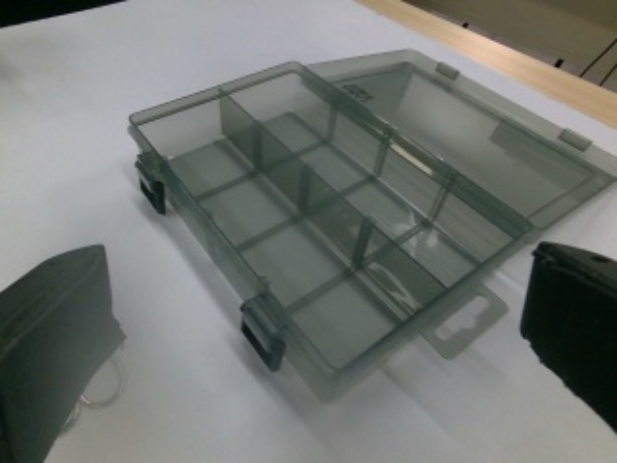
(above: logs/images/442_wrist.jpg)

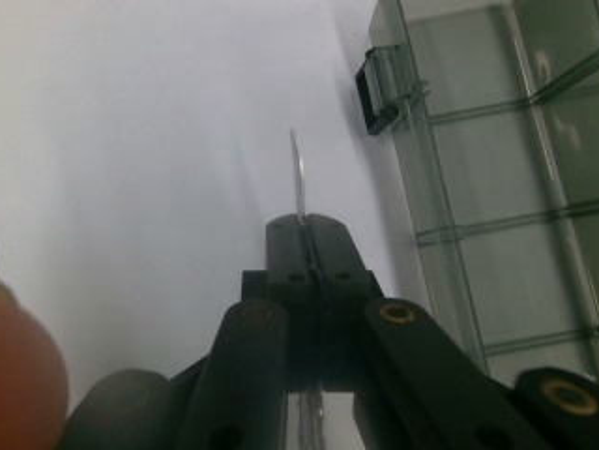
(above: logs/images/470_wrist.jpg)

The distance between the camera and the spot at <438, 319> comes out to 16.2 centimetres.
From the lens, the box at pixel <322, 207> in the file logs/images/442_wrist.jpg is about 23.4 centimetres away.
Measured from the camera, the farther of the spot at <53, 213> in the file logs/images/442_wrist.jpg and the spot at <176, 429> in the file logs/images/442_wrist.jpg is the spot at <53, 213> in the file logs/images/442_wrist.jpg.
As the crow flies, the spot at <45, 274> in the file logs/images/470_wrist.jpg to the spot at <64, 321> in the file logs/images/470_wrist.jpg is 2.2 centimetres.
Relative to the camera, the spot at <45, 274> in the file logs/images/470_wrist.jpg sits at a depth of 16.9 centimetres.
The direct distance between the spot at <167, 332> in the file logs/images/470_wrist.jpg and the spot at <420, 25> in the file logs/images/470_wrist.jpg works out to 17.1 centimetres.
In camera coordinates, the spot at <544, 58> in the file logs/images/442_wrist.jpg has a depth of 129.9 centimetres.
